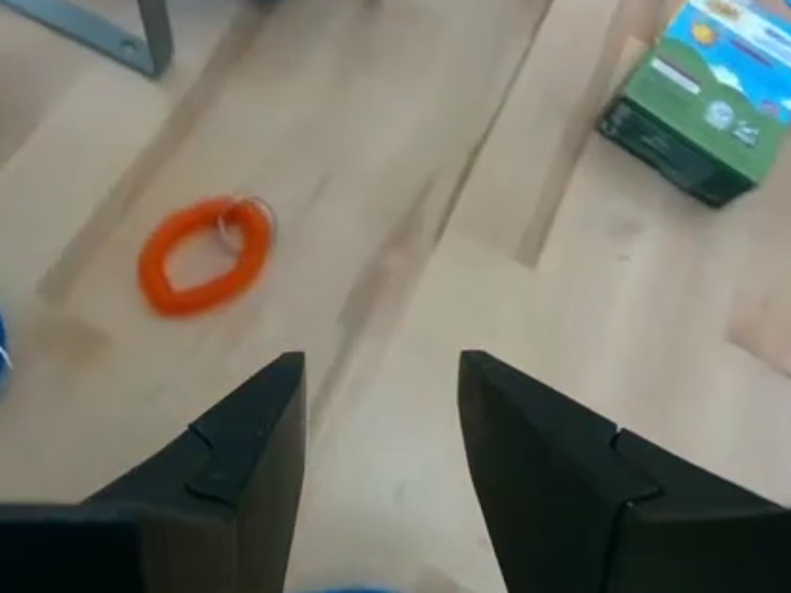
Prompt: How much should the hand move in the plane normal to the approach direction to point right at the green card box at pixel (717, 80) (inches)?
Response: 6.7 inches right, then 1.6 inches up

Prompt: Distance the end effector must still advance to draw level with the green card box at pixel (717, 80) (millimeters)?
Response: 202 millimeters

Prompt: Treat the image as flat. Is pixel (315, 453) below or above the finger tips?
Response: below

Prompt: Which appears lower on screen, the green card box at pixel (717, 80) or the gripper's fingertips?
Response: the gripper's fingertips

